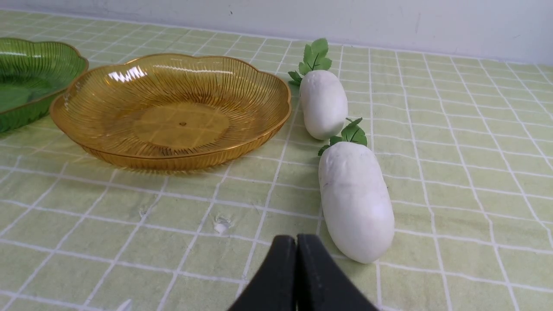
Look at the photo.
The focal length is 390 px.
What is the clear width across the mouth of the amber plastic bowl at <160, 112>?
0.231 metres
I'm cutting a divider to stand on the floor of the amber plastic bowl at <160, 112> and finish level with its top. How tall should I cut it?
0.041 metres
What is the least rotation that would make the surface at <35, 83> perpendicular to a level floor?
78°
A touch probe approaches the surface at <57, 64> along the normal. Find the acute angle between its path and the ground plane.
54°
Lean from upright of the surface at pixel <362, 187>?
82°
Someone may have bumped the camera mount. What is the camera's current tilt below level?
33°
